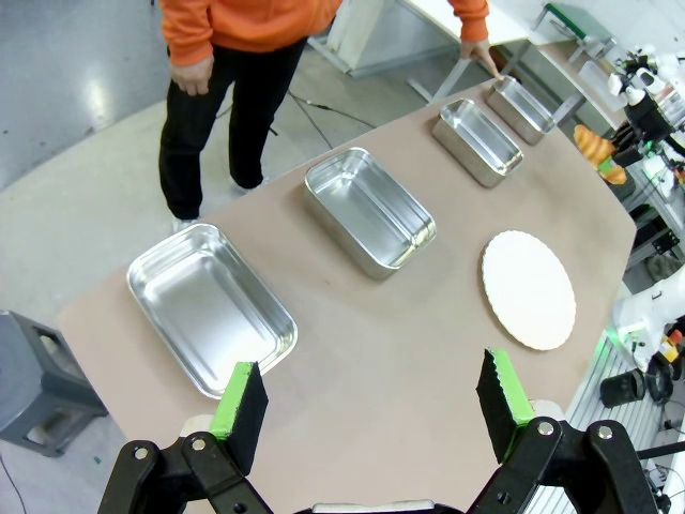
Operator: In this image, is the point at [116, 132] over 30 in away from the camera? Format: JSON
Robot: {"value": true}
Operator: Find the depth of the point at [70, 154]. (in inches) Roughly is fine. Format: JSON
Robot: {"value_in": 54}
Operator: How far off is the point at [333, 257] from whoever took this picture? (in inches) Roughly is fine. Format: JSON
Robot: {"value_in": 21}
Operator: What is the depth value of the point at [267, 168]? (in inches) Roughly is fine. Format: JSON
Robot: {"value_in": 65}
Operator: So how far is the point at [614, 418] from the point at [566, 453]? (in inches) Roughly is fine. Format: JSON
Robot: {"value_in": 39}
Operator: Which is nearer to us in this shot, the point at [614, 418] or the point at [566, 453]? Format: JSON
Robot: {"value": "point at [566, 453]"}
